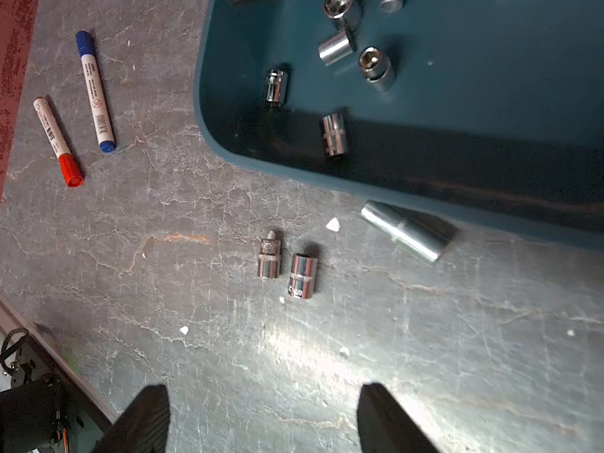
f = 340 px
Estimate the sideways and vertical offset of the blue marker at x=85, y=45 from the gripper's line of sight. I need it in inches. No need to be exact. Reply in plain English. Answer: Needs 8 inches left and 3 inches up to point at the blue marker at x=85, y=45.
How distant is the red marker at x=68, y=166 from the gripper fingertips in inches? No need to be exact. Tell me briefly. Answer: About 15 inches from the red marker at x=68, y=166.
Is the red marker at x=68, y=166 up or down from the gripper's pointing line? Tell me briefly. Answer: Go down.
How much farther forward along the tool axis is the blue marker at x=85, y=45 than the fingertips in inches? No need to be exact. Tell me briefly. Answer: 14 inches more.
